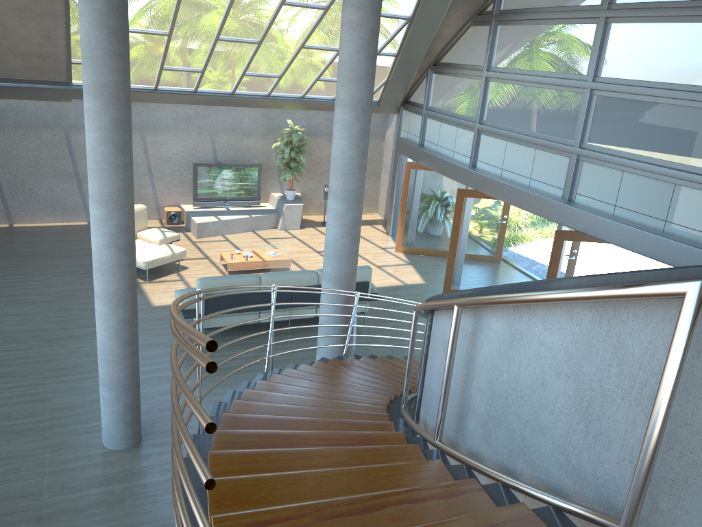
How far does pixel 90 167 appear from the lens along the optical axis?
5.27 metres

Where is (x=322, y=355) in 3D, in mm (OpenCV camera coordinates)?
(-324, 1049, 6913)

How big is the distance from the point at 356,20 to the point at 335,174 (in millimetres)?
1482

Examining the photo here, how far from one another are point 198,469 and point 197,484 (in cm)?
148

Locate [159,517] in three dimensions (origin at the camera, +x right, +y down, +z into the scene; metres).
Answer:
(-1.68, 2.23, 5.34)

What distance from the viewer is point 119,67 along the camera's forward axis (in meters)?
5.03

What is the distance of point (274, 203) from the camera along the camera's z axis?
1460 cm

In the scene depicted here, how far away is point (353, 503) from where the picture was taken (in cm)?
209

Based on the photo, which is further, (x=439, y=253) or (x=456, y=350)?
(x=439, y=253)

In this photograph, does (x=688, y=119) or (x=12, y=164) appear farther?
(x=12, y=164)

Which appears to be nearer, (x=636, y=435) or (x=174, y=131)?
(x=636, y=435)

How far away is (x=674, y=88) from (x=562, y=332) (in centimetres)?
630

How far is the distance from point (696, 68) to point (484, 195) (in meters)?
4.02

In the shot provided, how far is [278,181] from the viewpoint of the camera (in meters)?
14.9

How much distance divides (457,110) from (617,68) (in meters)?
3.92

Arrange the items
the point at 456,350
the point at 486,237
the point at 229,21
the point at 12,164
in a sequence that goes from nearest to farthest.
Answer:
the point at 456,350, the point at 229,21, the point at 486,237, the point at 12,164

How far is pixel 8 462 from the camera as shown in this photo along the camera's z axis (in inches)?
230

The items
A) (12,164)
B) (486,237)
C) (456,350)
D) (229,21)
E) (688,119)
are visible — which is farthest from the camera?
(12,164)

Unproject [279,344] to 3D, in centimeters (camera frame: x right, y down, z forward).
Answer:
(-102, 116, 864)

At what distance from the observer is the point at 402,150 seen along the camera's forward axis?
1352 centimetres

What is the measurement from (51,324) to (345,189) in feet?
16.8

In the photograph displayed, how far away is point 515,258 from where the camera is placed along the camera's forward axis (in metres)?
10.8

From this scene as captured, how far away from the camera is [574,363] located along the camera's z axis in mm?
2043
